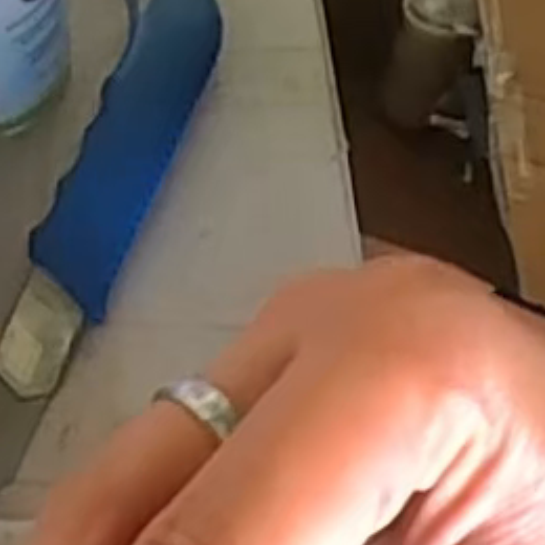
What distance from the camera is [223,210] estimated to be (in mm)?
344

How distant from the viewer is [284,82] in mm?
375

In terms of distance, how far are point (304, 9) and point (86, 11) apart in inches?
2.83

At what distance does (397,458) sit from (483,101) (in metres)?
0.81

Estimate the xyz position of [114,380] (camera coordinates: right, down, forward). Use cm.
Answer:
(-4.2, 2.9, 30.8)

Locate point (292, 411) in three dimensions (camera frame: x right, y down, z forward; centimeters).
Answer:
(0.2, 1.7, 14.5)

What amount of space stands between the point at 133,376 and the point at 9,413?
0.112 feet

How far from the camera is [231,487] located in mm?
137

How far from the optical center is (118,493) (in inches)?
5.81

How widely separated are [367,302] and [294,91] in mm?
227

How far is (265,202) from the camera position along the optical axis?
0.35 metres

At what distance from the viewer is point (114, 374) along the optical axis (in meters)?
0.31

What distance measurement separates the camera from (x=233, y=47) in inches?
14.75

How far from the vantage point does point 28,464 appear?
297mm

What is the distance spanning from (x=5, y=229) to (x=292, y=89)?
102 millimetres

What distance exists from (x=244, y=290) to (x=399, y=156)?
632 millimetres

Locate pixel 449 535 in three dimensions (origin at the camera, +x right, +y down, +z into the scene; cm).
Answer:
(2.3, 3.4, 15.7)

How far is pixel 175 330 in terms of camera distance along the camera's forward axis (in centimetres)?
32.0
